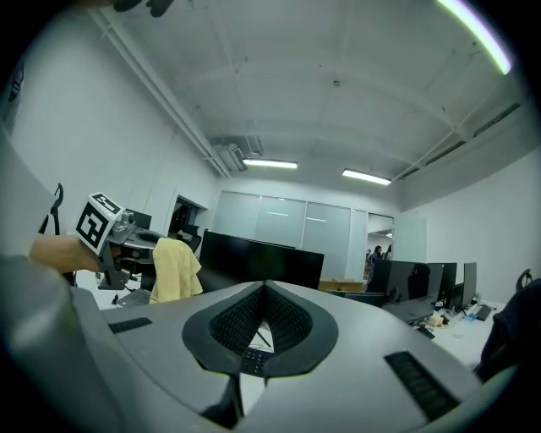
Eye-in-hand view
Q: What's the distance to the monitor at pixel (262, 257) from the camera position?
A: Approx. 57.1 centimeters.
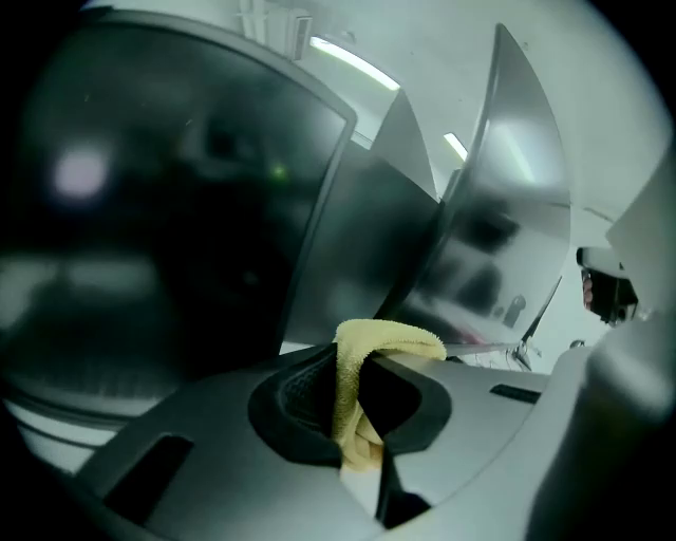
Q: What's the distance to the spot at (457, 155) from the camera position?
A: Approx. 257.5 centimeters.
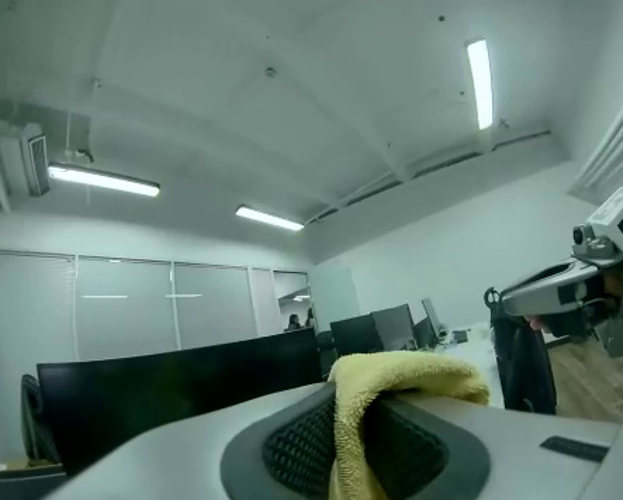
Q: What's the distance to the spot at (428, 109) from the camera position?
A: Approx. 231.1 centimeters.
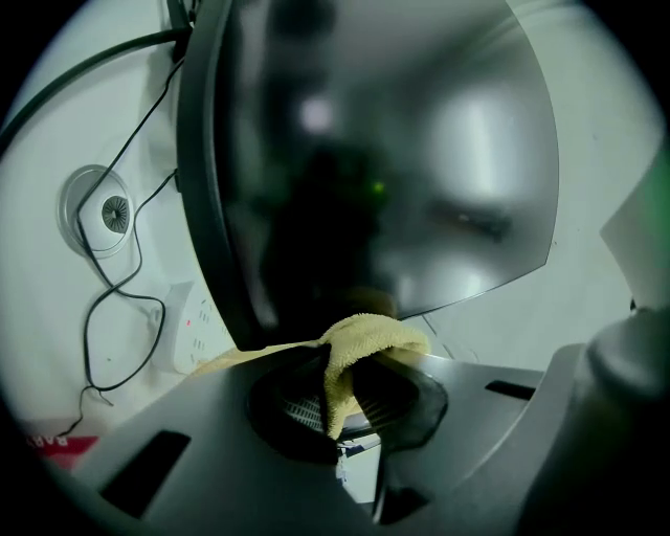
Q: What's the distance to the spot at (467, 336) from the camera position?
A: Approx. 247.2 centimeters.
